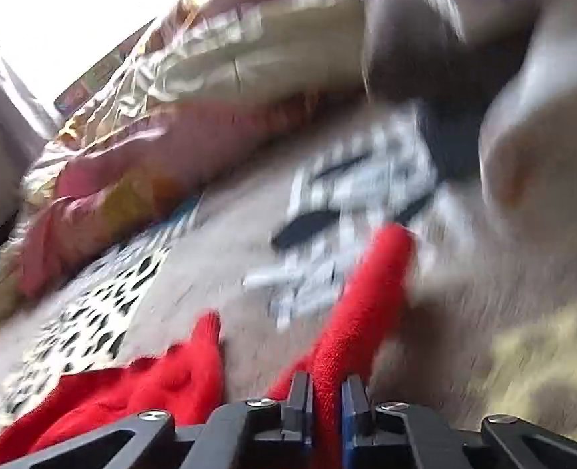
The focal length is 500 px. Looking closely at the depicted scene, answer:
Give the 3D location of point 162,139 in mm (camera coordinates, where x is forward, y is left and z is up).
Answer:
(727, 191, 145)

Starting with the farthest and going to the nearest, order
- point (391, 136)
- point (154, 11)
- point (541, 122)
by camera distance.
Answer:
point (154, 11) → point (391, 136) → point (541, 122)

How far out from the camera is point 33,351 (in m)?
0.593

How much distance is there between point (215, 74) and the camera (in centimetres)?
68.2

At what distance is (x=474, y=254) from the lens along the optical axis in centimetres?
23.6

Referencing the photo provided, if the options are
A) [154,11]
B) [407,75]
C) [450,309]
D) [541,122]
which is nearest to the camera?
[541,122]

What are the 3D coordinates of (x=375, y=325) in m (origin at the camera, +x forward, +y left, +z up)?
(0.164, -0.029, -0.031)

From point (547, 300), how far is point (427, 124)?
16.1cm

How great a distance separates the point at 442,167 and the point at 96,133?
32.67 inches

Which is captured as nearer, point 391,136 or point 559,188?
point 559,188

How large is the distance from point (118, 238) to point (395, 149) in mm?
554

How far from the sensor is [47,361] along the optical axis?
50.2cm

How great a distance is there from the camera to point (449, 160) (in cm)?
30.6

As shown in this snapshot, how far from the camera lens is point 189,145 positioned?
0.713 meters

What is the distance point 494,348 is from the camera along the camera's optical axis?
17.9cm

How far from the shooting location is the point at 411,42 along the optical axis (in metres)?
0.290

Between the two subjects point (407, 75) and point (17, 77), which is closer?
point (407, 75)

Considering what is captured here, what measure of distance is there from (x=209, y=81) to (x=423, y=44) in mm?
456

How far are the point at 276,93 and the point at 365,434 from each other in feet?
1.960

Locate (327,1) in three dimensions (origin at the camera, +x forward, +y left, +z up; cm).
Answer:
(60.3, -4.7, 30.7)

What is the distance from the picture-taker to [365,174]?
1.337 feet

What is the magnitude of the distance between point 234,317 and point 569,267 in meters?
0.219

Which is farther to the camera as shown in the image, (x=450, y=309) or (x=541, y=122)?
(x=450, y=309)
